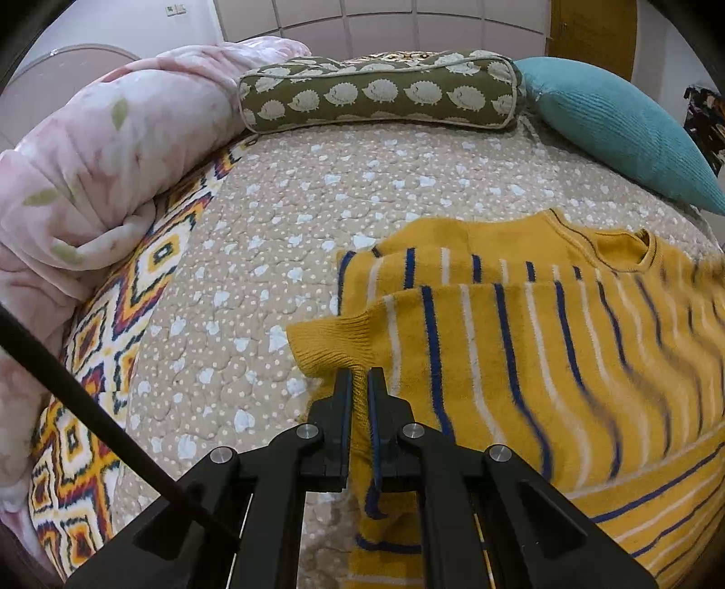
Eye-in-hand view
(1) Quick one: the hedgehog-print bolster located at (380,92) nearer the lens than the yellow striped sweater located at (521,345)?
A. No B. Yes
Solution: A
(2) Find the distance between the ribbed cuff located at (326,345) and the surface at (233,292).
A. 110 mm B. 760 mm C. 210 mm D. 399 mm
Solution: A
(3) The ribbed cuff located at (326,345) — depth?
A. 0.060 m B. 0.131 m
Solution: B
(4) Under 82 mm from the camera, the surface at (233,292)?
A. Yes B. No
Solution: B
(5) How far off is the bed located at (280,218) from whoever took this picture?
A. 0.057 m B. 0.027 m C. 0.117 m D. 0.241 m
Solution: D
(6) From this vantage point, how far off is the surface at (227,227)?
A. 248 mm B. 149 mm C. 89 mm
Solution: A
